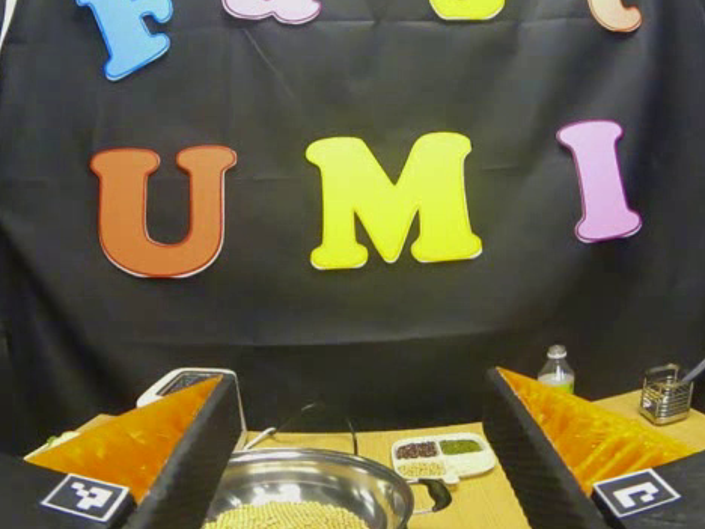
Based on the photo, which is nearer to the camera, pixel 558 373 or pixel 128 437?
pixel 128 437

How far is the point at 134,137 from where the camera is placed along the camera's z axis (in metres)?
0.89

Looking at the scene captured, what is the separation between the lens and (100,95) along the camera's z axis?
875mm

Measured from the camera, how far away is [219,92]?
90.2 centimetres

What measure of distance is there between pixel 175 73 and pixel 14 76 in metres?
0.42

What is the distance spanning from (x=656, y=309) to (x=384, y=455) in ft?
2.13

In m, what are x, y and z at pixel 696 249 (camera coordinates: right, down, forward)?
(0.748, 0.004, 0.864)

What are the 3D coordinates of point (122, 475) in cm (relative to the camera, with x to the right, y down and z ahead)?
(-5.2, 5.9, 9.3)

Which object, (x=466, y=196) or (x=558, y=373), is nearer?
(x=558, y=373)

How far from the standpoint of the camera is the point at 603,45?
90.1 cm

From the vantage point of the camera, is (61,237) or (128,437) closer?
(128,437)

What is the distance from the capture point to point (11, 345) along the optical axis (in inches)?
32.98

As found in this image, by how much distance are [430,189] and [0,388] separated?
1.03 m

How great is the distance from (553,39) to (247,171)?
2.497 feet

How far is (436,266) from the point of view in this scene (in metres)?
0.94

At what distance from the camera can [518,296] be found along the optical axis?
0.94 metres

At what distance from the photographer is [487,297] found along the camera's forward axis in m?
0.94
